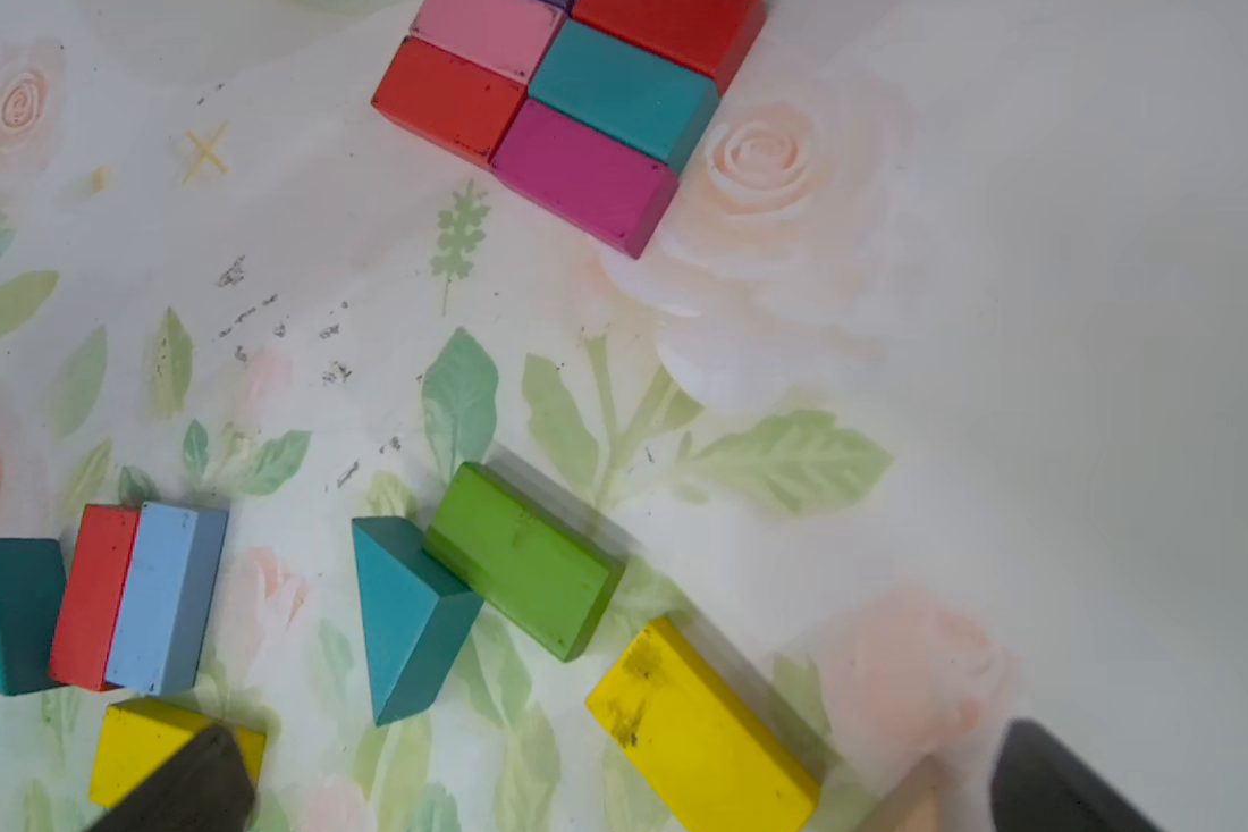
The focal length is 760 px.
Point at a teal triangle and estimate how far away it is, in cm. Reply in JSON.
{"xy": [420, 605], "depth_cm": 22.2}
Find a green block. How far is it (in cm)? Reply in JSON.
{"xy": [495, 538], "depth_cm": 23.6}
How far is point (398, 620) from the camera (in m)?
0.224
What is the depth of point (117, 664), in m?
0.273
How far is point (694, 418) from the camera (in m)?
0.238
